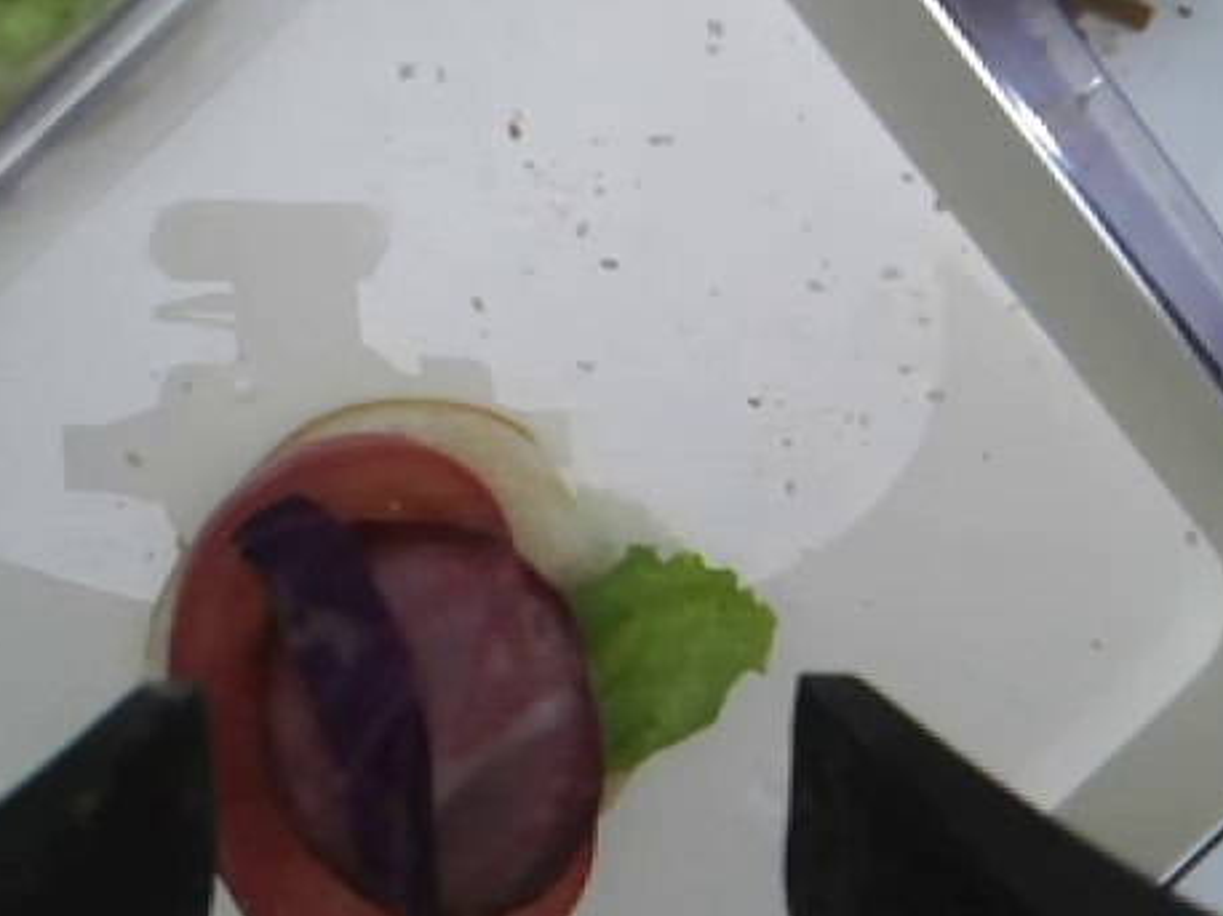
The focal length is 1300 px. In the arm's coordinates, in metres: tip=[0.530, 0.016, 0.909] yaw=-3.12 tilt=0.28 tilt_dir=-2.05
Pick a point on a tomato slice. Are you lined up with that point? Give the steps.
Tomato slice: pixel (375, 476)
Going straight down, the gripper lands at: (424, 581)
Error right in the image: about -0.007 m
Error up in the image: about 0.016 m
Image right, in the arm's axes = (cos(yaw), sin(yaw)) = (cos(-3.12), sin(-3.12)) = (-1.000, -0.022)
Image up, in the arm's axes = (-sin(yaw), cos(yaw)) = (0.022, -1.000)
Move = error right * image right + error up * image up = -0.007 * (-1.000, -0.022) + 0.016 * (0.022, -1.000) = (0.007, -0.016) m
Target = tip + move = (0.530, 0.016) + (0.007, -0.016) = (0.537, 0.000) m
Distance to move = sqrt(0.007^2 + (-0.016)^2) = 0.017 m
Lined up (within 0.02 m)? 0.017 < 0.02, so yes
